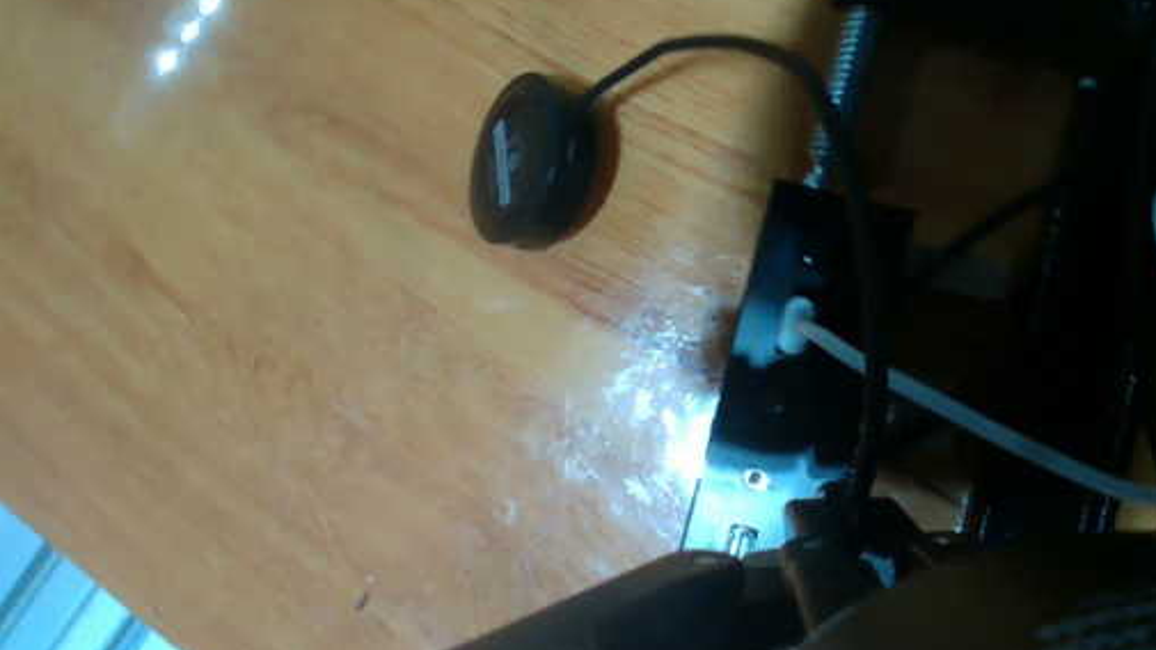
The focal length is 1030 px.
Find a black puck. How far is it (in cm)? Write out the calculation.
Pixel: (532, 175)
Edges: (518, 245), (551, 82)
Apparent span = sqrt((551 - 518)^2 + (245 - 82)^2) = 166 px
True span ≈ 5.7 cm
Distance from the camera = focal length * true span / apparent span = 1030 * 5.7 / 166 = 35.4 cm
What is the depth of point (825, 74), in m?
0.372
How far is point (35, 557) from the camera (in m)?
0.411
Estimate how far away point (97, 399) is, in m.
0.407
